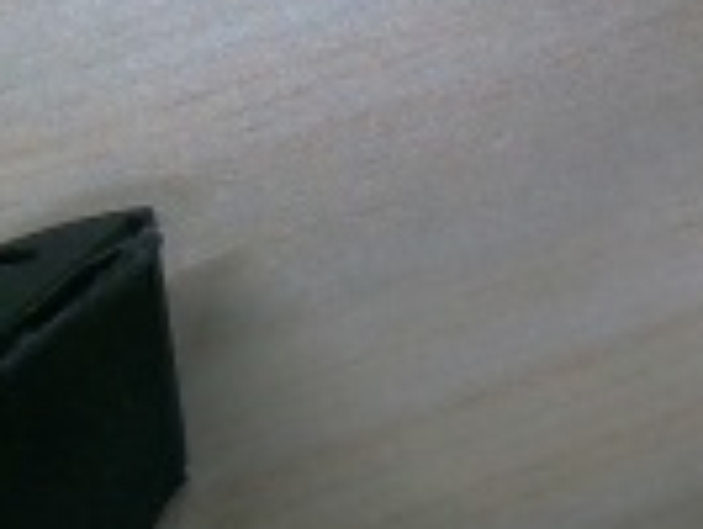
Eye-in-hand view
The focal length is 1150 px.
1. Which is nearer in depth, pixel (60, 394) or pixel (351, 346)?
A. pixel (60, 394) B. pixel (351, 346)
A. pixel (60, 394)
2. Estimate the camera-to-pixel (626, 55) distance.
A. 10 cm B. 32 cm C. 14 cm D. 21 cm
A. 10 cm
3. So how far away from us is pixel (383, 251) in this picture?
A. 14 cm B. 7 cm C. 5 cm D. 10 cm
D. 10 cm
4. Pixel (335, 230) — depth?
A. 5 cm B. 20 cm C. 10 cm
C. 10 cm
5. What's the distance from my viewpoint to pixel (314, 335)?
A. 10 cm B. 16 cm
A. 10 cm
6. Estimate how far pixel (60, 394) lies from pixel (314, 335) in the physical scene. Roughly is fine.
3 cm
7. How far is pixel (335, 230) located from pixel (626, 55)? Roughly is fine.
3 cm
